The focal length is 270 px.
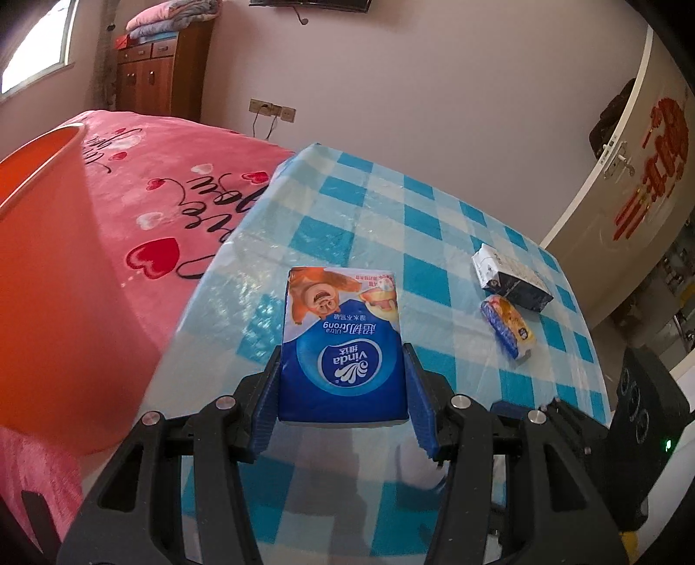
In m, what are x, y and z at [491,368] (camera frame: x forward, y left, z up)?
(0.217, -0.141, -0.081)

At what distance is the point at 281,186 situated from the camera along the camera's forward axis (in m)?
0.29

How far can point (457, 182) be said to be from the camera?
1.30 metres

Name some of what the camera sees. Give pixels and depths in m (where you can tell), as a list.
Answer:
- orange bin [48, 278]
- blue Vinda tissue pack [343, 343]: 0.109 m
- carton [513, 278]: 0.266 m
- wooden cabinet [161, 74]
- checked table [382, 217]: 0.316 m
- pink bed [174, 196]: 0.408 m

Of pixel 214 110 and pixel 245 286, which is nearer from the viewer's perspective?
pixel 245 286

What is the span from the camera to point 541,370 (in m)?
0.24

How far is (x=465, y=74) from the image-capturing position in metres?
0.89

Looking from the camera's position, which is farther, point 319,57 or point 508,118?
point 319,57

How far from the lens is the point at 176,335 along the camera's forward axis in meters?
0.15

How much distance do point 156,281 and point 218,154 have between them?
37.9 centimetres

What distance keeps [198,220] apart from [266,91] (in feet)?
4.62

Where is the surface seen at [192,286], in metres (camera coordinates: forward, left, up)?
(0.307, 0.197, -0.003)

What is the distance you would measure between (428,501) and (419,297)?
178 mm

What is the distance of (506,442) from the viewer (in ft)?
0.20

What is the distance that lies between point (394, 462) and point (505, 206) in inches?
60.74

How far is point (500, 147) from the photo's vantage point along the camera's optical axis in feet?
3.53

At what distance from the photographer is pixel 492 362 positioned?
0.728 feet

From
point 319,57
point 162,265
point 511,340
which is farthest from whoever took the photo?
point 319,57
